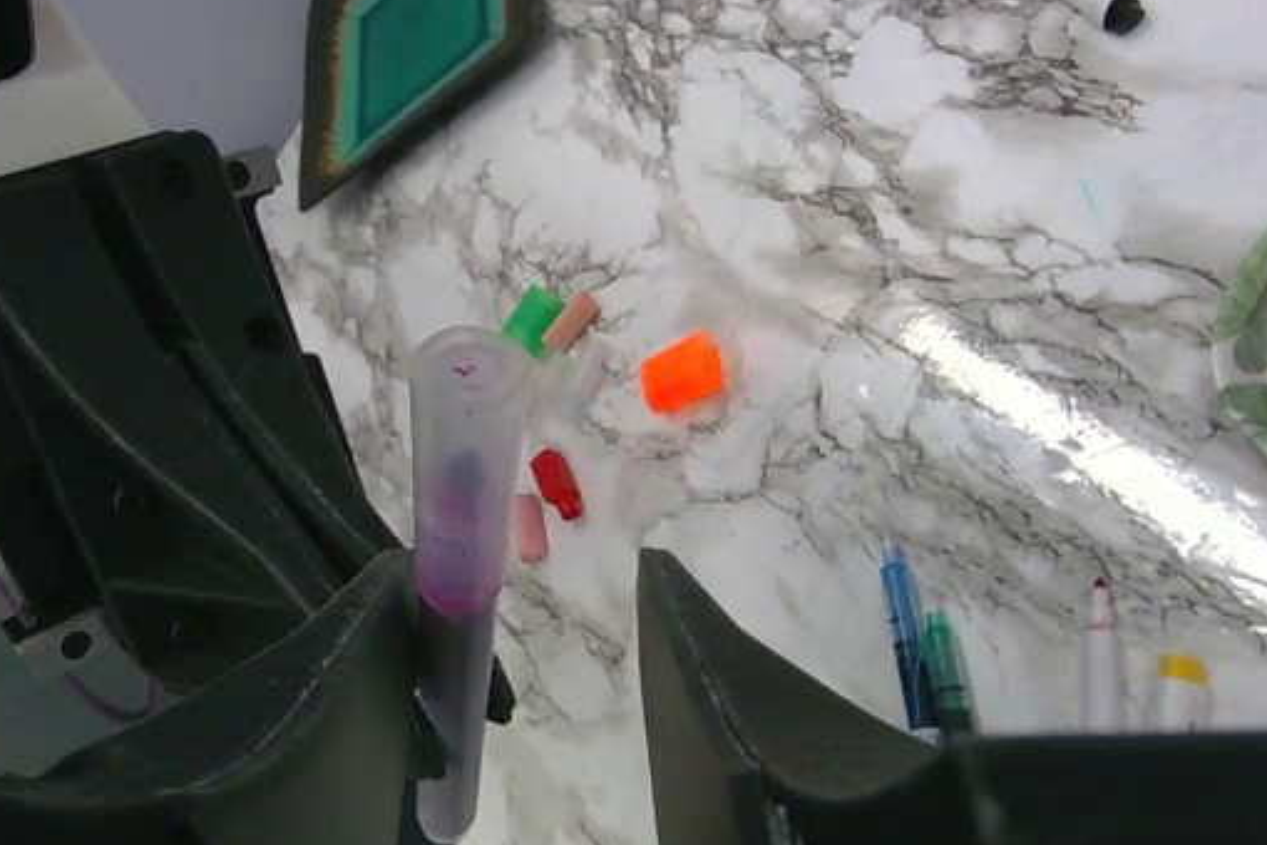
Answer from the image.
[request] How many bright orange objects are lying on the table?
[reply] There is one bright orange object on the table.
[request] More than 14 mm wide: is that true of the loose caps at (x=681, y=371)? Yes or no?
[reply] yes
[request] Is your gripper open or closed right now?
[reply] It's open.
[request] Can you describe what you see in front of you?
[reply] I'm looking at a shiny white table with dark marble veins, with small colorful pieces scattered near the middle and pens or markers toward the lower right. A teal object with a dark, brownish edge is at the top left, and part of something with a green leafy pattern shows at the right edge. My dark gripper fingers are at the bottom, with a translucent, pink-tinted tube by the left one.
